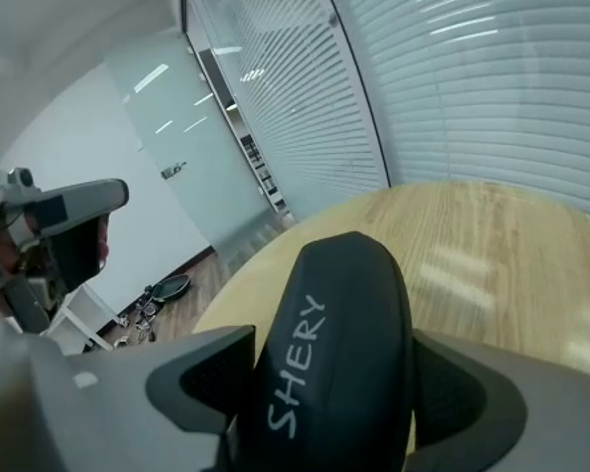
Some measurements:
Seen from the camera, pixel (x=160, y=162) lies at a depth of 1.72 m.
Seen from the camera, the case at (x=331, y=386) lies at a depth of 0.07 m.
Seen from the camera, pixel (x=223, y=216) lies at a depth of 2.20 m.
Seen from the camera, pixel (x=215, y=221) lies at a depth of 2.18 m.
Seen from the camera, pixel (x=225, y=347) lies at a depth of 0.08 m.
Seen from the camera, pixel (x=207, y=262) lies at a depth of 2.53 m.
